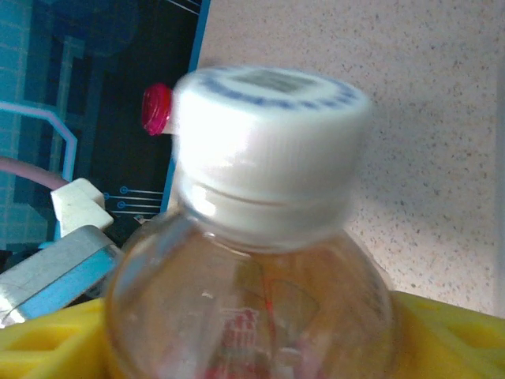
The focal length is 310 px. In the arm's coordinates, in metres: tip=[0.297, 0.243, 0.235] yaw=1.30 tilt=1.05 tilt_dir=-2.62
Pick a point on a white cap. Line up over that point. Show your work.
White cap: at (269, 135)
Going straight down, the gripper lands at: (490, 272)
Error right in the picture ≈ 0.029 m (measured parallel to the ground, though from here the point appears left of the landing spot)
Error up in the picture ≈ 0.040 m
Picture right, in the arm's axes = (cos(yaw), sin(yaw)) = (cos(1.30), sin(1.30)) = (0.267, 0.964)
Picture up, in the arm's axes = (-sin(yaw), cos(yaw)) = (-0.964, 0.267)
Move = error right × picture right + error up × picture up = 0.029 × (0.267, 0.964) + 0.040 × (-0.964, 0.267) = (-0.031, 0.039) m
Target = tip + move = (0.297, 0.243) + (-0.031, 0.039) = (0.266, 0.282) m
Length of the move = √((-0.031)² + 0.039²) = 0.050 m
Lined up already (within 0.02 m)? 0.050 ≥ 0.02, so no
